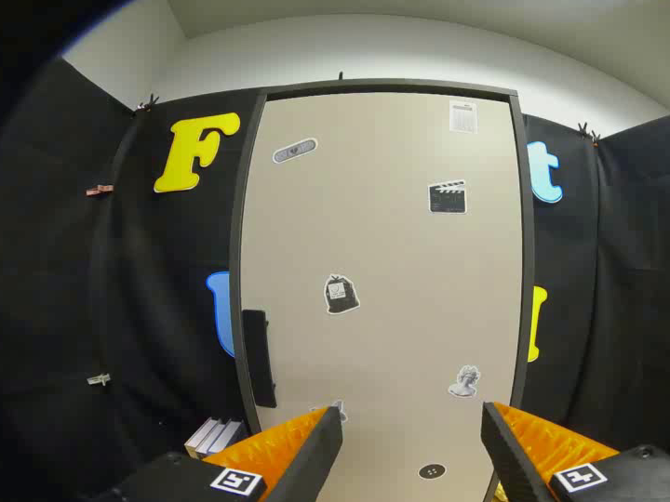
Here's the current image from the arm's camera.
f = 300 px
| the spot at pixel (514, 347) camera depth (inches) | 13 |
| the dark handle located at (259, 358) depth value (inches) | 15 |
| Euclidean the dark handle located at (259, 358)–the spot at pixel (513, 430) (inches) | 14 |
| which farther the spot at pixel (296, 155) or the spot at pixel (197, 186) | spot at pixel (197, 186) |
